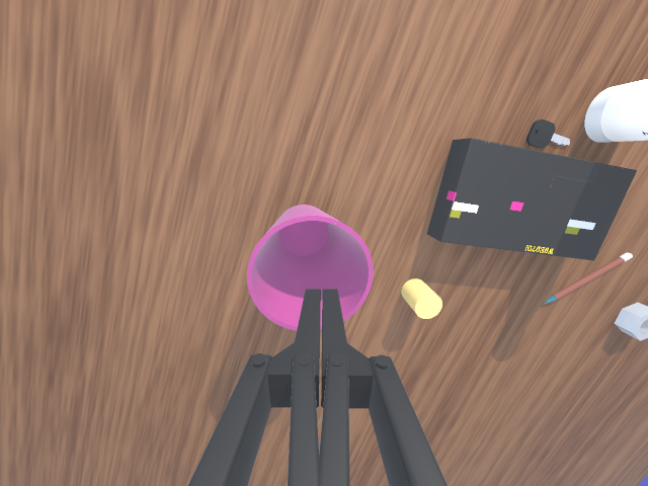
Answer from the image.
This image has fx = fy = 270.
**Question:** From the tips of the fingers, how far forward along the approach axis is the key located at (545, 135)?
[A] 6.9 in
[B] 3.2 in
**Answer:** A

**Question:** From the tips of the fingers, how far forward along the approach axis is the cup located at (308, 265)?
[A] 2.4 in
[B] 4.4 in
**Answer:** B

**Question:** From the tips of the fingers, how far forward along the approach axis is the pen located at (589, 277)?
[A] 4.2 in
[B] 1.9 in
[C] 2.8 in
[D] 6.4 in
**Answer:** D

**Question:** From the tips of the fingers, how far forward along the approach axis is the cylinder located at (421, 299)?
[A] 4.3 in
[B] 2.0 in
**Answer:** A

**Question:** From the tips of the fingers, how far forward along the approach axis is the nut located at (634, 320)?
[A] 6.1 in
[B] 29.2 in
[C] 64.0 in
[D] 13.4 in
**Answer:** A

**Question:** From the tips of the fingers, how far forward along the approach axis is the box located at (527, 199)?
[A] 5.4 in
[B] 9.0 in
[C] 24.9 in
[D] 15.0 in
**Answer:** A

